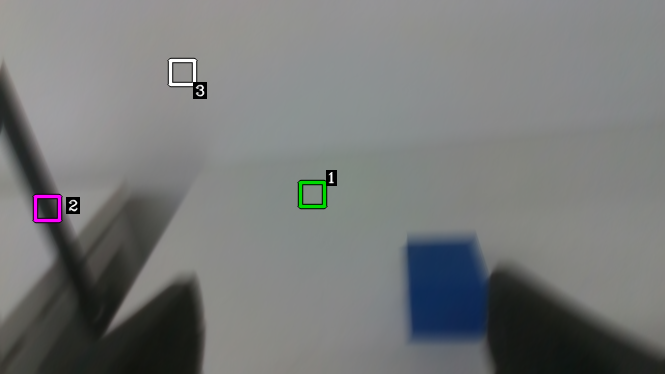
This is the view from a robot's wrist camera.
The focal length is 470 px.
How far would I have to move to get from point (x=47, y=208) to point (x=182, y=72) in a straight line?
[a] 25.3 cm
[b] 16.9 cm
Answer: a
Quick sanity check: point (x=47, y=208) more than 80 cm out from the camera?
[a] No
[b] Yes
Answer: a
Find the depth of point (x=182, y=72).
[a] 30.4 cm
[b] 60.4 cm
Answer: b
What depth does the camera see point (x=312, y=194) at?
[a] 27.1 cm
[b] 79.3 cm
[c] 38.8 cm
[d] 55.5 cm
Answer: d
